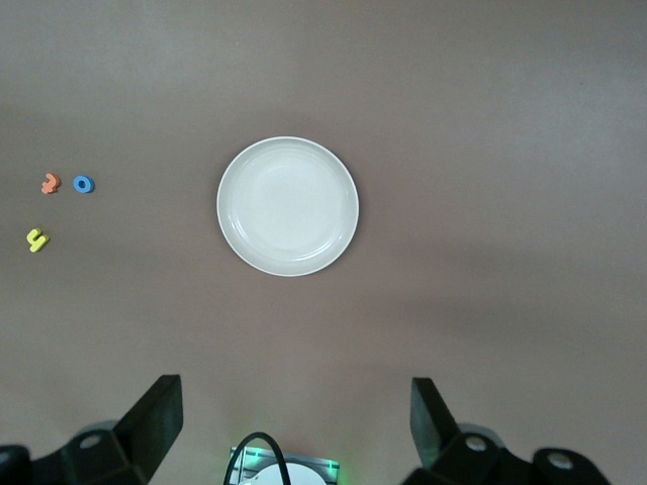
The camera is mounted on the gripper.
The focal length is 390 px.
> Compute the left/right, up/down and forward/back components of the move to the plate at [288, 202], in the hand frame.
3.9 cm to the left / 7.2 cm up / 41.4 cm forward.
